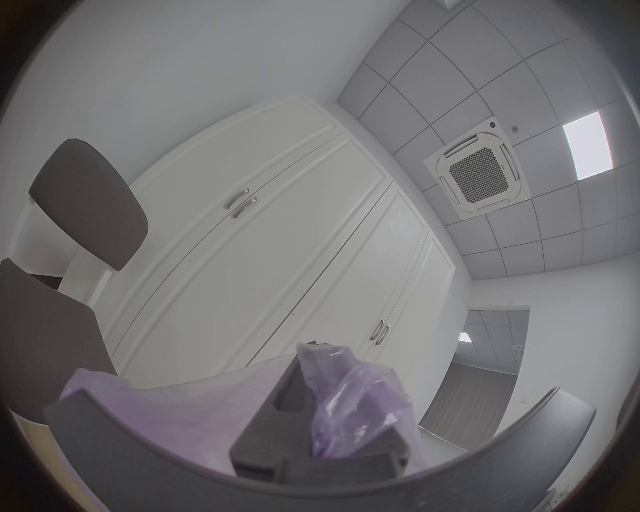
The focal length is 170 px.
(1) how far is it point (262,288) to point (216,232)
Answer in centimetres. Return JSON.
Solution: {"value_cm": 25.0}
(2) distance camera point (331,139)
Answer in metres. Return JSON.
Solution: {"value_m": 0.792}
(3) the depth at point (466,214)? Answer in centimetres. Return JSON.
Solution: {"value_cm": 164.9}
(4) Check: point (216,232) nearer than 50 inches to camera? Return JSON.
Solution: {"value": true}
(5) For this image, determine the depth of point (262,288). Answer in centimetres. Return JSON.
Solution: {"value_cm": 57.2}
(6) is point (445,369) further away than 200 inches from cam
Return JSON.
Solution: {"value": false}
